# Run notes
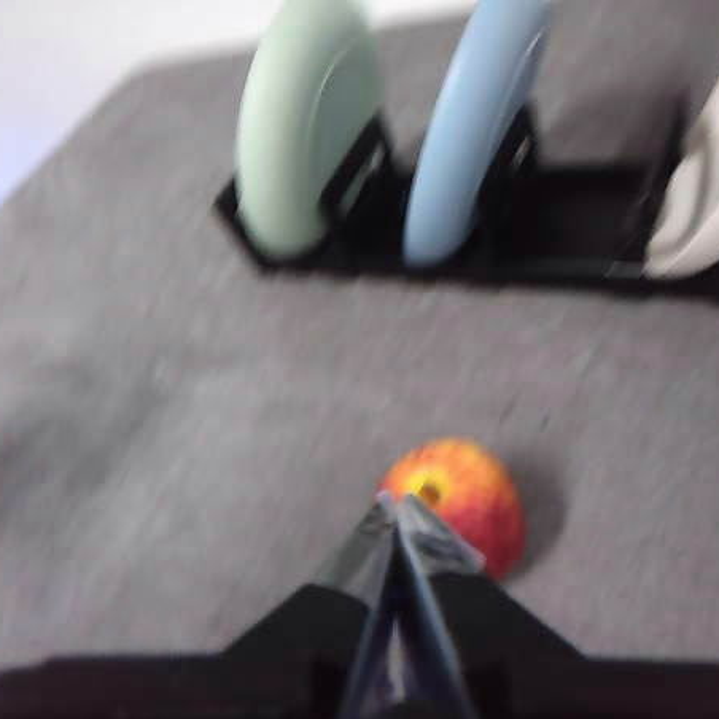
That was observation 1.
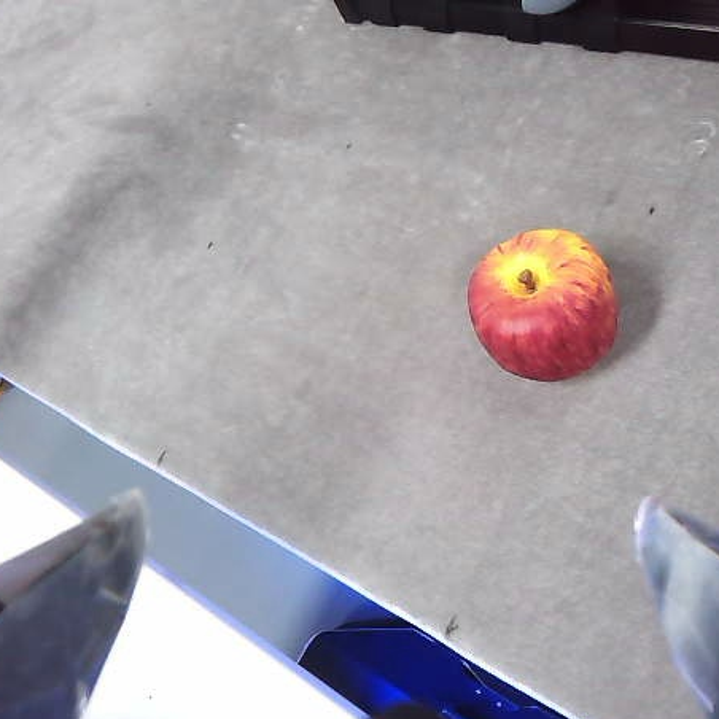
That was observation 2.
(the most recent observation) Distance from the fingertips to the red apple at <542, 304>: 21.7 cm.
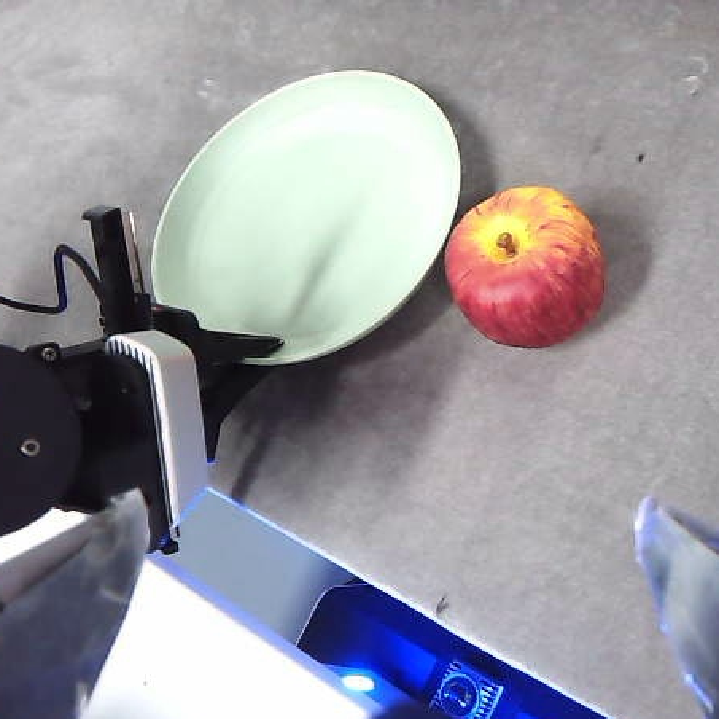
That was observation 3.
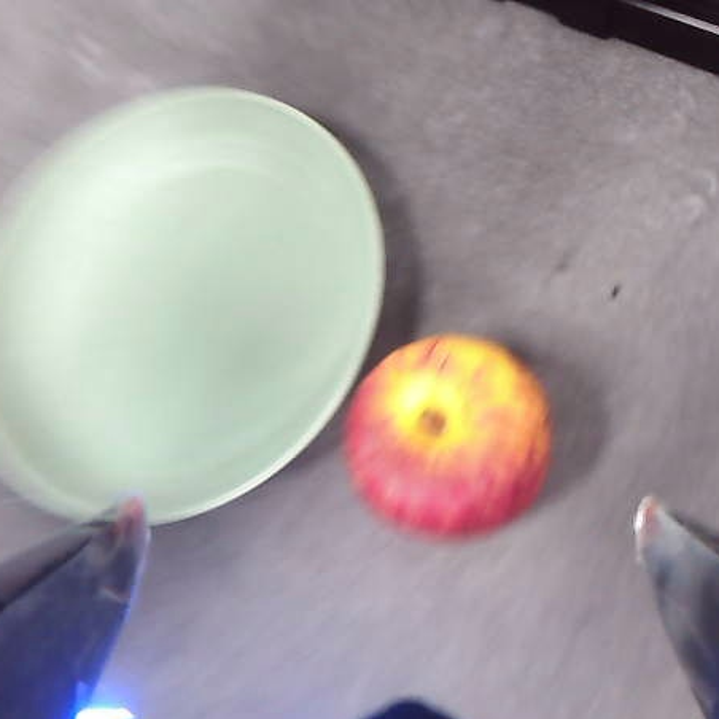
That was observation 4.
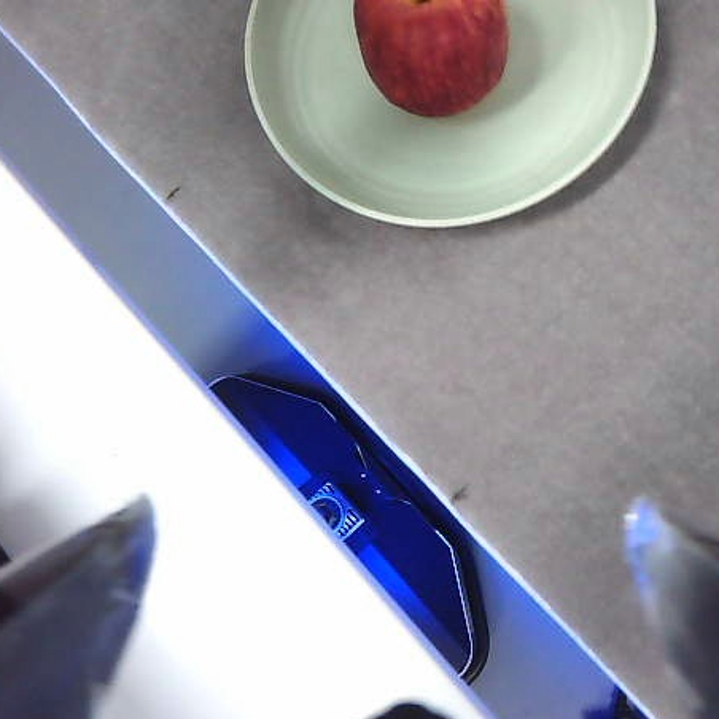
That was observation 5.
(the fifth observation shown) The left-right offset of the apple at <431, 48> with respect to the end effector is 1.5 cm right.
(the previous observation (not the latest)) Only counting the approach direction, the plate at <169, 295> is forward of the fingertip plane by 22.0 cm.
